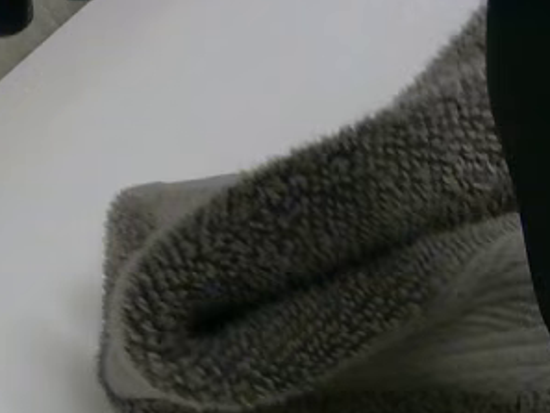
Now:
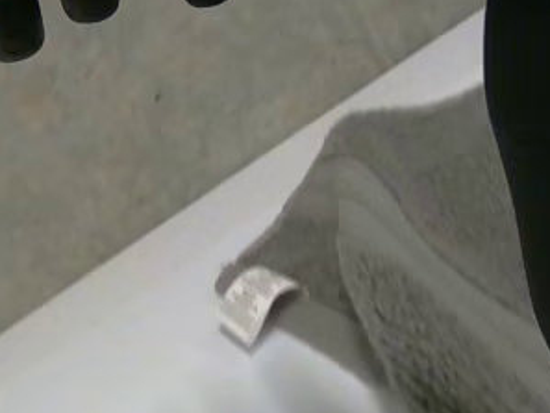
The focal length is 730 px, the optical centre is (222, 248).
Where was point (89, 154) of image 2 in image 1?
out of view
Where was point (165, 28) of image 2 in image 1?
out of view
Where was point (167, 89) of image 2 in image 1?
out of view
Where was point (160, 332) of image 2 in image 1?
out of view
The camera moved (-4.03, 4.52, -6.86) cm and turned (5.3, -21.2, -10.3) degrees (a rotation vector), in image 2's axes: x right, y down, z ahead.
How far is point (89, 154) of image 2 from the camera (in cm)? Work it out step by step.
In image 1: out of view, so can't triangulate
Depth ≈ 66.2 cm
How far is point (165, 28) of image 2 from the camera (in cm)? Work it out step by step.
In image 1: out of view, so can't triangulate
Depth ≈ 65.3 cm
